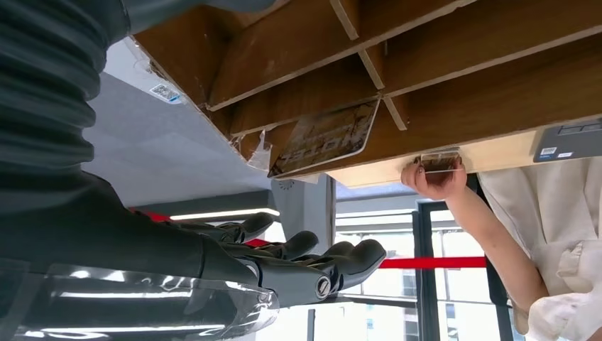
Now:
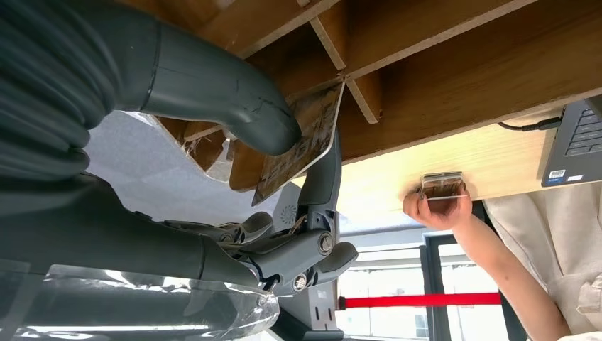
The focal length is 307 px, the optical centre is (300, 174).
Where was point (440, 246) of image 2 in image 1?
[432, 212]
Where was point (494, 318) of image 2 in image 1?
[478, 280]
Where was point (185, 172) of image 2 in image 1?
[183, 138]
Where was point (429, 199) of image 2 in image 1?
[426, 173]
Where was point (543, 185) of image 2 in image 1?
[535, 160]
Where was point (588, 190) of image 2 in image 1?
[578, 165]
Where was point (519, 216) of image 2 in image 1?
[510, 188]
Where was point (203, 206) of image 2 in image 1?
[200, 171]
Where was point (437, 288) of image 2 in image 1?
[427, 251]
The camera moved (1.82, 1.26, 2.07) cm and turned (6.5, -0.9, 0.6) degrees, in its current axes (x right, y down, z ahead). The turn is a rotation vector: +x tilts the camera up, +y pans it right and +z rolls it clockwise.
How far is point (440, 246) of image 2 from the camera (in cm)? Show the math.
In image 1: (432, 212)
Lens distortion: small
With the camera's turn undone = (432, 212) rotated by (-6.5, 0.9, -0.6) degrees = (441, 247)
Shift in x = 441 - 440 = 1 px, too small to triangulate
Depth ≈ 340.4 cm
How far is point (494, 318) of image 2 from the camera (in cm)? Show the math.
In image 1: (478, 280)
Lens distortion: small
With the camera's turn undone = (478, 280) rotated by (-6.5, 0.9, -0.6) degrees = (495, 320)
Shift in y = 320 - 318 = 2 px, too small to triangulate
Depth ≈ 296.7 cm
